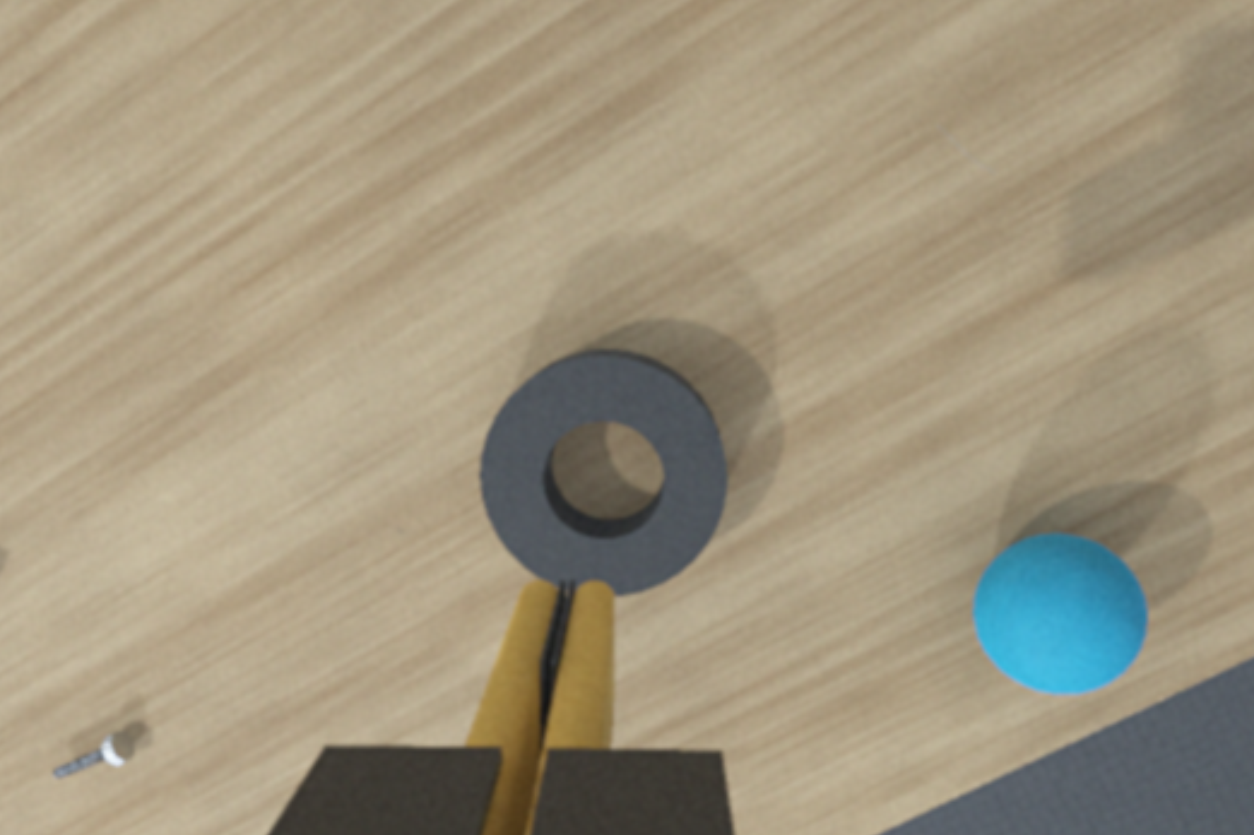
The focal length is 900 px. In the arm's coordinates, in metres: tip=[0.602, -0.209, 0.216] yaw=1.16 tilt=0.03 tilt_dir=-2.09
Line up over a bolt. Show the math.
Bolt: pixel (111, 751)
Spot straight below the gripper: (622, 452)
Offset right in the picture ≈ -0.153 m
Offset up in the picture ≈ -0.095 m
Picture right, in the arm's axes = (cos(yaw), sin(yaw)) = (cos(1.16), sin(1.16)) = (0.399, 0.917)
Picture up, in the arm's axes = (-sin(yaw), cos(yaw)) = (-0.917, 0.399)
Move = offset right * picture right + offset up * picture up = -0.153 * (0.399, 0.917) + (-0.095) * (-0.917, 0.399) = (0.026, -0.178) m
Goal = tip + move = (0.602, -0.209) + (0.026, -0.178) = (0.628, -0.387) m
Distance to move = sqrt(0.026^2 + (-0.178)^2) = 0.180 m
Lined up already (within 0.02 m)? 0.180 >= 0.02, so no
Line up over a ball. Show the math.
Ball: pixel (1060, 614)
Spot straight below the gripper: (622, 452)
Offset right in the picture ≈ 0.110 m
Offset up in the picture ≈ -0.028 m
Picture right, in the arm's axes = (cos(yaw), sin(yaw)) = (cos(1.16), sin(1.16)) = (0.399, 0.917)
Picture up, in the arm's axes = (-sin(yaw), cos(yaw)) = (-0.917, 0.399)
Move = offset right * picture right + offset up * picture up = 0.110 * (0.399, 0.917) + (-0.028) * (-0.917, 0.399) = (0.070, 0.090) m
Goal = tip + move = (0.602, -0.209) + (0.070, 0.090) = (0.672, -0.119) m
Distance to move = sqrt(0.070^2 + 0.090^2) = 0.114 m
Lined up already (within 0.02 m)? 0.114 >= 0.02, so no
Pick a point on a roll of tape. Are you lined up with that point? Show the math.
Roll of tape: pixel (581, 535)
Spot straight below the gripper: (622, 452)
Offset right in the picture ≈ -0.010 m
Offset up in the picture ≈ -0.019 m
Picture right, in the arm's axes = (cos(yaw), sin(yaw)) = (cos(1.16), sin(1.16)) = (0.399, 0.917)
Picture up, in the arm's axes = (-sin(yaw), cos(yaw)) = (-0.917, 0.399)
Move = offset right * picture right + offset up * picture up = -0.010 * (0.399, 0.917) + (-0.019) * (-0.917, 0.399) = (0.013, -0.017) m
Goal = tip + move = (0.602, -0.209) + (0.013, -0.017) = (0.615, -0.226) m
Distance to move = sqrt(0.013^2 + (-0.017)^2) = 0.021 m
Lined up (within 0.02 m)? 0.021 >= 0.02, so no
